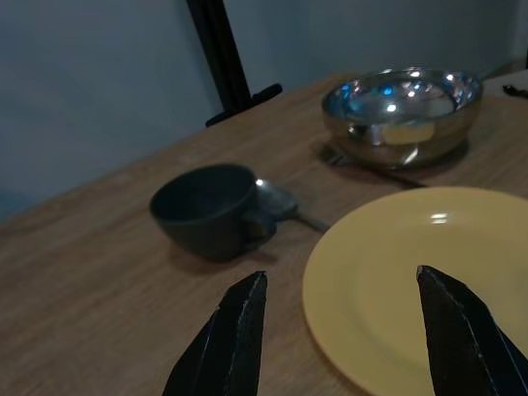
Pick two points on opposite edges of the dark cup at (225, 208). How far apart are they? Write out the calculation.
Actual span ≈ 8.1 cm
Opposite edges: (167, 234), (257, 194)
Apparent span = √((257 - 167)² + (234 - 194)²) = 98 px
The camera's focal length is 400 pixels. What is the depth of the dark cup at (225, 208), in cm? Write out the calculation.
Distance from the camera = focal length × actual span / apparent span = 400 × 8.1 / 98 = 33.1 cm
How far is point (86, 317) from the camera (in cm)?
34.3
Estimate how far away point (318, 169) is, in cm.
47.4
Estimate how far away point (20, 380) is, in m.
0.298
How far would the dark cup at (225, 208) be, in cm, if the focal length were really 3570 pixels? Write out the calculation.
Distance from the camera = focal length × actual span / apparent span = 3570 × 8.1 / 98 = 295.1 cm
